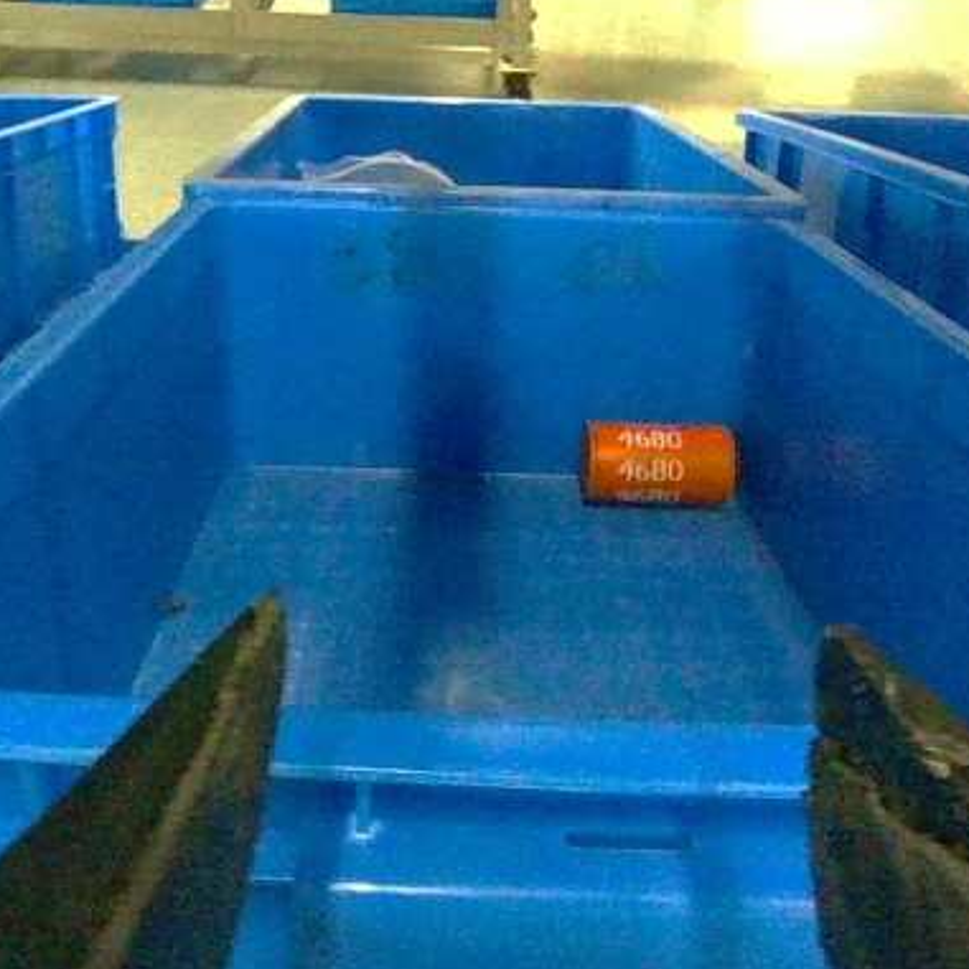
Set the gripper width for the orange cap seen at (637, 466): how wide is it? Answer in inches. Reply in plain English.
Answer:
Edge to edge, the orange cap seen at (637, 466) spans 1.6 in.
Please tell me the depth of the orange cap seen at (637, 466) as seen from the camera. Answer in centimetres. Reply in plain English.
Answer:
The orange cap seen at (637, 466) sits 55.3 cm from the camera.
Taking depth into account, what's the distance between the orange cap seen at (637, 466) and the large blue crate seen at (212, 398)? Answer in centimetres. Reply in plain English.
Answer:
The segment joining the orange cap seen at (637, 466) and the large blue crate seen at (212, 398) has a length of 23.2 cm.
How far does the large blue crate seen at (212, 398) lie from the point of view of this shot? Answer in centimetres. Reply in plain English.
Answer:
In camera coordinates, the large blue crate seen at (212, 398) has a depth of 54.6 cm.
